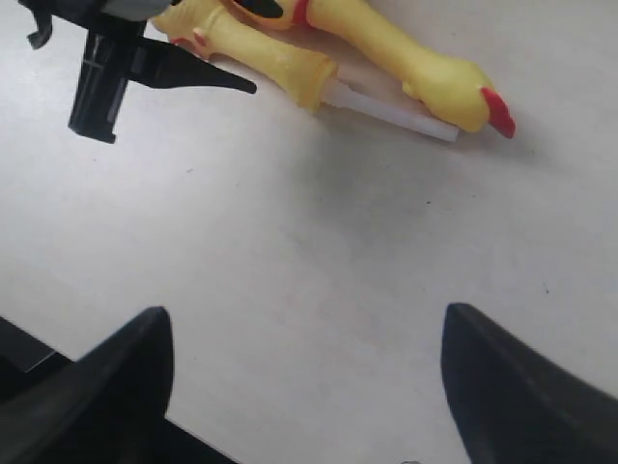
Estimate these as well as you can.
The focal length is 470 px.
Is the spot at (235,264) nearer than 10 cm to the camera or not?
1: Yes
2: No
2
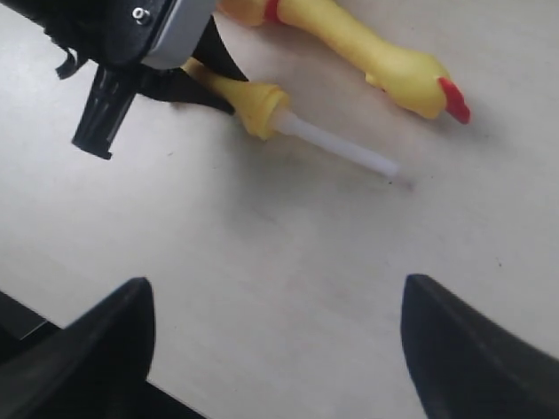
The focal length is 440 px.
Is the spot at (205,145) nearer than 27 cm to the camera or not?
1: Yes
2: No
2
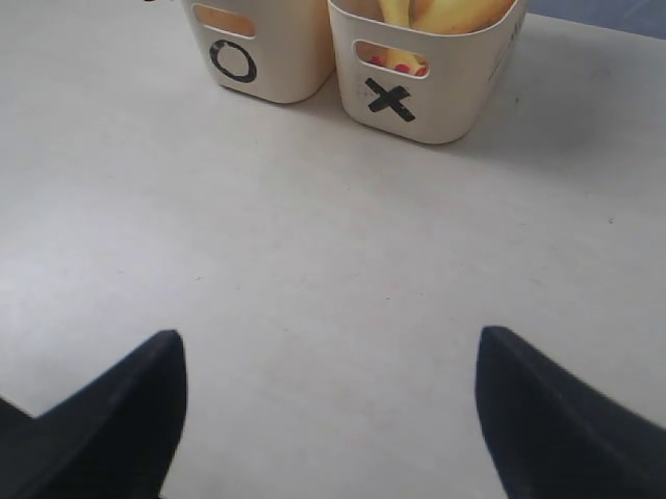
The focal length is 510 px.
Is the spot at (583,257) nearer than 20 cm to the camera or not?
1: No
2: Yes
1
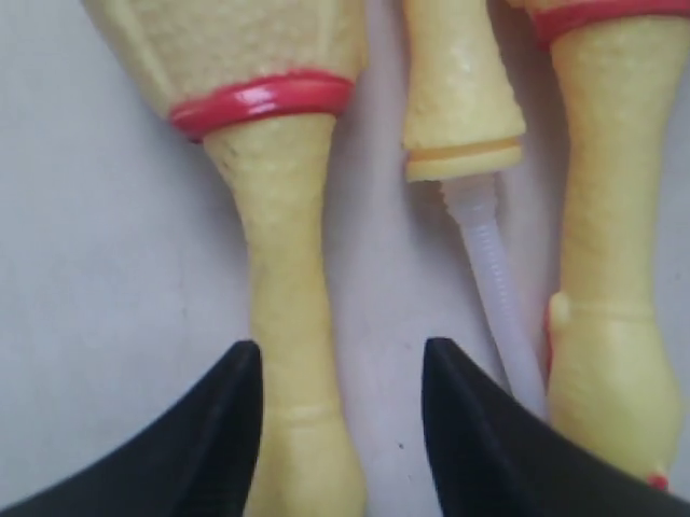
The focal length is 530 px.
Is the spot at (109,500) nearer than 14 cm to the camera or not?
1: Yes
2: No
1
